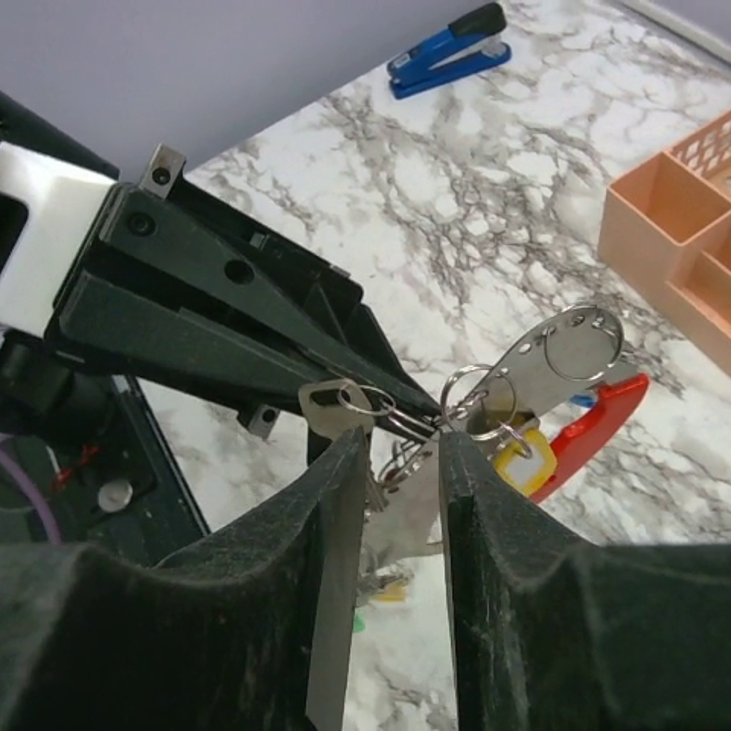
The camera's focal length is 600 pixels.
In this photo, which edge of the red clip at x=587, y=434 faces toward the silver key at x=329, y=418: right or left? Left.
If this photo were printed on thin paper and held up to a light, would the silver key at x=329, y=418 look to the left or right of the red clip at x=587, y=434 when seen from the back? Right.
